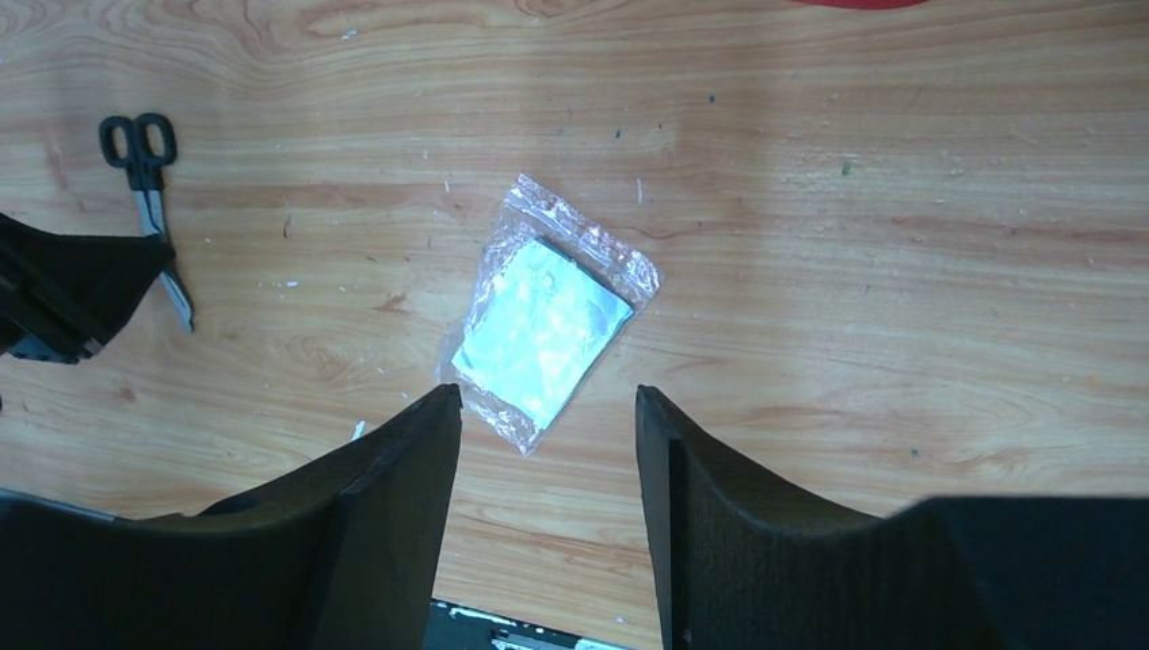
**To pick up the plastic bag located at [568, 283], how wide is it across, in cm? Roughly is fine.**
Around 8 cm across.

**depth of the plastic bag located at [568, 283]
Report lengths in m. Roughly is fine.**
0.30 m or so.

